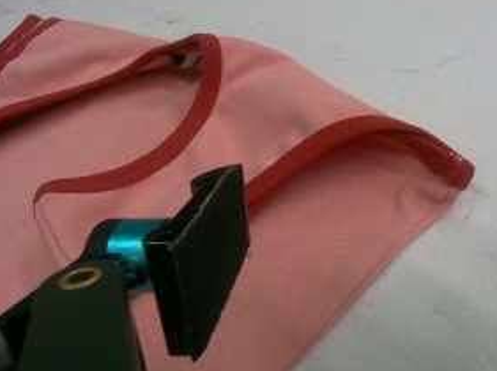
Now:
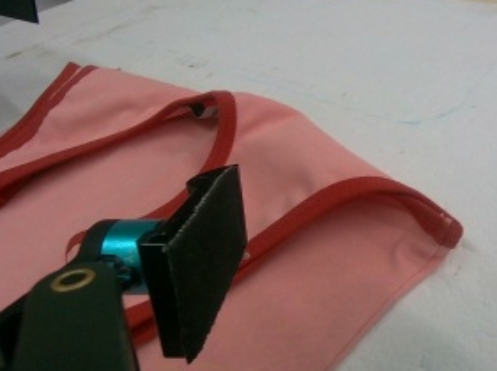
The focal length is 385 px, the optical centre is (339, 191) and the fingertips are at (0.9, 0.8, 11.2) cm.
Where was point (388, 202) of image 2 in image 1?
[392, 141]
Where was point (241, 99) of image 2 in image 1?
[226, 43]
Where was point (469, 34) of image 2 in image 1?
out of view
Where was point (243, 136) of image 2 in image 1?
[229, 83]
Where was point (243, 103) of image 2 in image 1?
[228, 47]
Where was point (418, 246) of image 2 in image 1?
[425, 189]
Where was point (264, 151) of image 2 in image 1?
[253, 96]
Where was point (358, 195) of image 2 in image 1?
[359, 134]
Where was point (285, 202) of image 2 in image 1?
[280, 145]
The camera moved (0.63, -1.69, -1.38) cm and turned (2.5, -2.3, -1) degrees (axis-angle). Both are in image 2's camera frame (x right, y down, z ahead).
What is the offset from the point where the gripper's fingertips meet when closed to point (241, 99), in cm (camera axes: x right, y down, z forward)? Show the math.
Match in image 1: (226, 43)
Lens distortion: small
Corrected for the turn = (226, 43) rotated by (-2.5, 2.3, 1) degrees = (247, 62)
Shift in y = 62 - 99 = -37 px
Pixels from centre = 62 - 191 = -129 px
Depth = (focal length * move down - pixels from centre * move ahead) / shift = (385 * (-1.69) - (-129) * (-1.38)) / (-37) = (-650.65 - 178.02) / (-37) = -828.67 / (-37) = 22.4 cm
Right of the camera = (x - centre x) * depth / focal length = (241 - 339) * 22.4 / 385 = -5.7 cm
Down from the camera = (y - centre y) * depth / focal length = (99 - 191) * 22.4 / 385 = -5.4 cm
Offset = (right, down, depth) - fingertips = (-5.7, -5.4, 22.4) - (0.9, 0.8, 11.2) = (-6.6, -6.2, 11.2) cm
Between the fingers? no
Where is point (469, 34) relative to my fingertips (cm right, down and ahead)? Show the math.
Match in image 1: out of view, so can't triangulate
Estimated depth ~ 31.4 cm
Right of the camera = (x - centre x) * depth / focal length = (469 - 339) * 31.4 / 385 = 10.6 cm
Down from the camera = (y - centre y) * depth / focal length = (34 - 191) * 31.4 / 385 = -12.8 cm
Offset = (right, down, depth) - fingertips = (10.6, -12.8, 31.4) - (0.9, 0.8, 11.2) = (9.7, -13.6, 20.2) cm
Between the fingers? no
